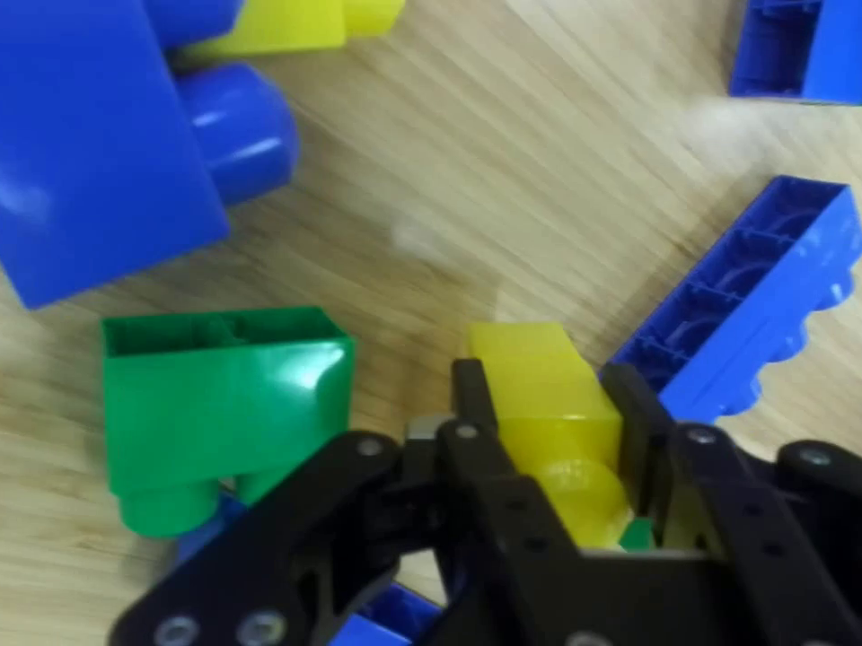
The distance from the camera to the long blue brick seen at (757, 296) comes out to 25.0 centimeters.
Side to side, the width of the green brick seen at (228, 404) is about 6.0 centimeters.
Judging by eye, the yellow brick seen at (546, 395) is 15.4 centimeters from the camera.
